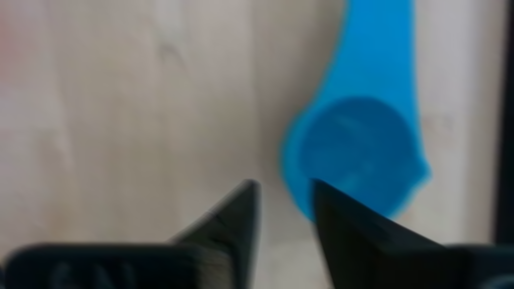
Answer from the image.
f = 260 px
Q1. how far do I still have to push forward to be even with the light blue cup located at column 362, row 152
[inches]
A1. 1.3 in

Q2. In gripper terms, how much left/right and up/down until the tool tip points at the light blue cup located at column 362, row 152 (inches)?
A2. 1.8 in to the right / 0.1 in up

